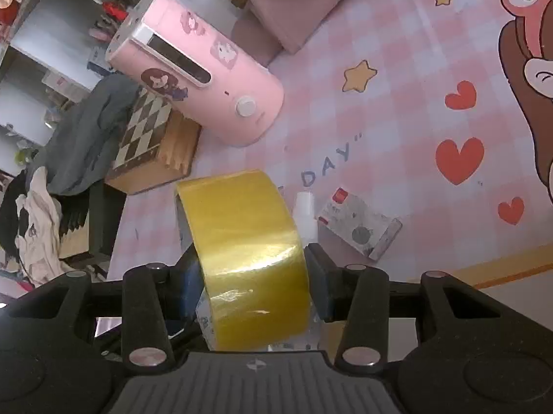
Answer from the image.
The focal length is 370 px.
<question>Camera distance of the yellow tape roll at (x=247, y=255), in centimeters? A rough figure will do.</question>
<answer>The yellow tape roll at (x=247, y=255) has a depth from the camera of 13 centimeters.</answer>
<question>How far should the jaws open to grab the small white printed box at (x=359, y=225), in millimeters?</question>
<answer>The real width of the small white printed box at (x=359, y=225) is roughly 28 millimeters.</answer>
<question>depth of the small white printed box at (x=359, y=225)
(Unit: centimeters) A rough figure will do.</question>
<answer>The small white printed box at (x=359, y=225) has a depth from the camera of 23 centimeters.</answer>
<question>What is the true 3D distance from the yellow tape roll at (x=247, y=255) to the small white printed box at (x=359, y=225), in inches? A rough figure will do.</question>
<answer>The direct distance between the yellow tape roll at (x=247, y=255) and the small white printed box at (x=359, y=225) works out to 5 inches.</answer>
